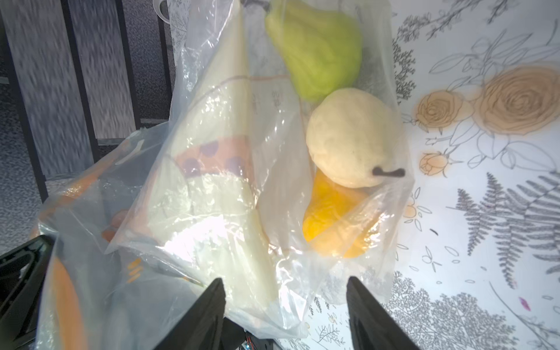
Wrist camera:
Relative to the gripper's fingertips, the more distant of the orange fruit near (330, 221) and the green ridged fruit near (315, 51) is the green ridged fruit.
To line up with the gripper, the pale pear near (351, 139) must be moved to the left in this image.
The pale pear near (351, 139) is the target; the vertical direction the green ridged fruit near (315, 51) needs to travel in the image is down.
